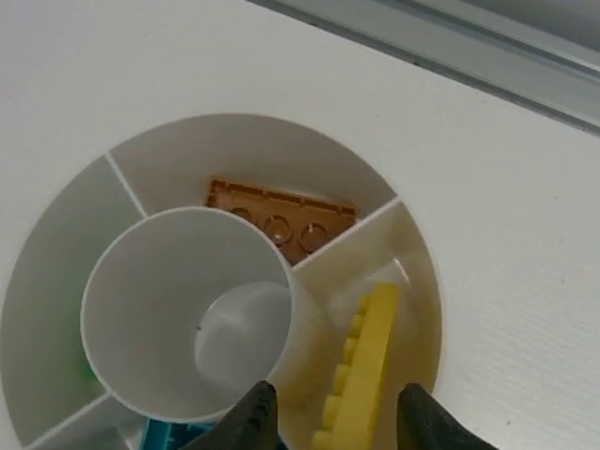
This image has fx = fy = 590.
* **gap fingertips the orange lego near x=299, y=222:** 11 cm.
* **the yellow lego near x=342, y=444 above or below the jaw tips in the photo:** Below.
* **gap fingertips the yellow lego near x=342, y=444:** 1 cm.
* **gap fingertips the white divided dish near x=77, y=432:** 11 cm.
